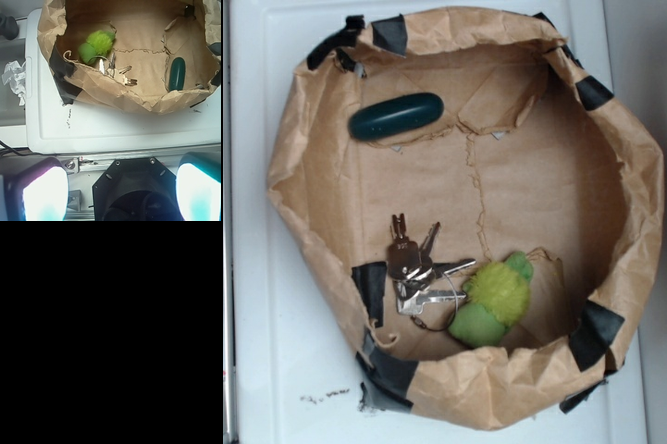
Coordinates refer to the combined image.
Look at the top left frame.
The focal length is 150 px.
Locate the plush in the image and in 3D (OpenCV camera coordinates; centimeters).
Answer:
(95, 45), at (-2.6, -11.2, 26.1)

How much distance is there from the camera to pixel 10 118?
31.7 cm

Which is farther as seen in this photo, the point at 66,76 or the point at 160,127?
the point at 160,127

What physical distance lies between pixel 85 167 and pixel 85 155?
0.022 m

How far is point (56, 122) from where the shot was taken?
0.943ft

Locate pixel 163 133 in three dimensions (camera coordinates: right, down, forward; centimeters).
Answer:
(9.9, 4.2, 27.5)

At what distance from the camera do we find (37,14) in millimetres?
310

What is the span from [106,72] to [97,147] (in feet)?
0.456

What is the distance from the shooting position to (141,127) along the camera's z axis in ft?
0.913

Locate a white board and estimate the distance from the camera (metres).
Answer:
(137, 128), 0.279 metres

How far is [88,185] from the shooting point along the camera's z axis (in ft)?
0.907

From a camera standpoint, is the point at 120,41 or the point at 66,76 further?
the point at 120,41

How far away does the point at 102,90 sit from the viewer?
168 mm

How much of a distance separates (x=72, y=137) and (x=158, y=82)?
19.3 centimetres

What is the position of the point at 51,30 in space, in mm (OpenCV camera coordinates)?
(-72, -98, 184)

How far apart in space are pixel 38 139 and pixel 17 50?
7.87 inches

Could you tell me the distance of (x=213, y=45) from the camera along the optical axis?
0.577ft

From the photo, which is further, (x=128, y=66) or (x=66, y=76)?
(x=128, y=66)

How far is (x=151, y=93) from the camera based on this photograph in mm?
284
